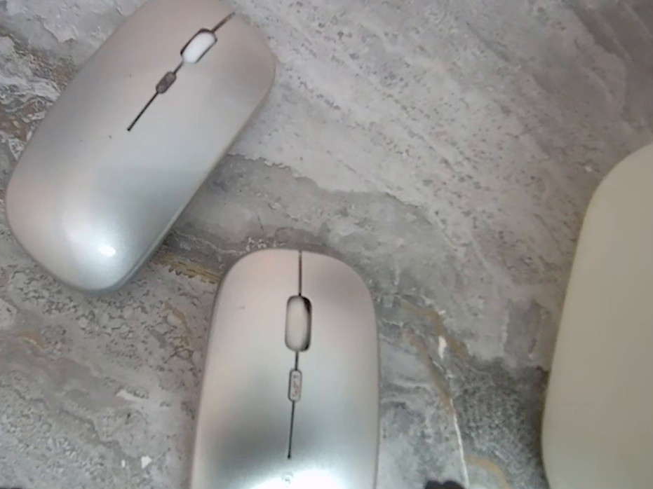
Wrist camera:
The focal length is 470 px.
Question: How far into the scene is the spot at pixel (108, 139), counting from the camera? (in m) Digits only.
Answer: 0.139

Question: 0.1m — is the spot at pixel (566, 169) closer than that to the camera? Reply YES or NO.
Answer: NO.

Question: For the log: distance between the spot at pixel (108, 139) and the spot at pixel (144, 94)? (in m) Digits only.
Answer: 0.018

Question: Distance from camera to the spot at pixel (317, 134) minus distance to the spot at pixel (231, 342): what is it? (in m) Digits only.
Answer: 0.037

